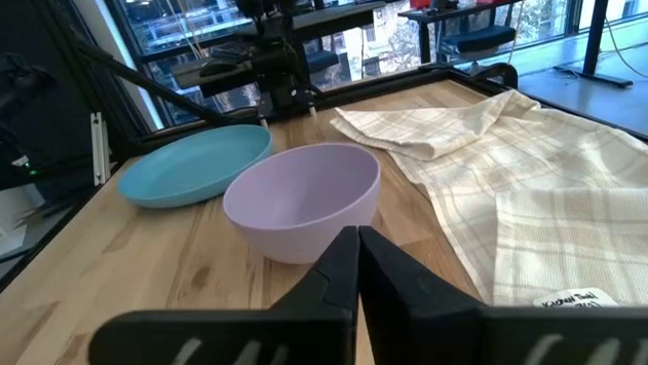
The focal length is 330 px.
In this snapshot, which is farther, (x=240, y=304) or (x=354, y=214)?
(x=240, y=304)

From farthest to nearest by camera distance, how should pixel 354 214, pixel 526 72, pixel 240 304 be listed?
pixel 526 72 → pixel 240 304 → pixel 354 214

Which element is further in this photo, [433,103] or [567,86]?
[567,86]

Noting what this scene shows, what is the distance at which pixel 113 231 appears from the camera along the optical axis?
460 mm

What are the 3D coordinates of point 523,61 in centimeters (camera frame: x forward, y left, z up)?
(335.3, -204.3, 124.2)

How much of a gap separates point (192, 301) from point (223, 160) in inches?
12.45

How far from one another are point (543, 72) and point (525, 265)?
3681mm

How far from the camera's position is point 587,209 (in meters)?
0.27

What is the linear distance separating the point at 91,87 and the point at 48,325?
1.601 feet

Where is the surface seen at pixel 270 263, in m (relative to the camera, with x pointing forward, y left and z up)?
(0.337, 0.053, -0.082)

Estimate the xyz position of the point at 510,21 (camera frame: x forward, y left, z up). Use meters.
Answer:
(2.938, -1.680, 1.448)

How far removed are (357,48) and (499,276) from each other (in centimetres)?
339.8

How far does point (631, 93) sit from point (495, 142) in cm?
290.0

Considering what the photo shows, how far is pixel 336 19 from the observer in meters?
1.17

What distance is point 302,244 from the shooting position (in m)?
0.26

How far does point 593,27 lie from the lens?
2.71m

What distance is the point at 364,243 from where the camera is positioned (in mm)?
90

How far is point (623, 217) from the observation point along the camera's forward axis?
0.25 meters

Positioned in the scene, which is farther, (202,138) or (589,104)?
(589,104)

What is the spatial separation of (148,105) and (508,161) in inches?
144.12

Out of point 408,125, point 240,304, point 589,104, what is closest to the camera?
point 240,304

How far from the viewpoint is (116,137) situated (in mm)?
703

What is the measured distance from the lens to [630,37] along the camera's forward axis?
10.546ft
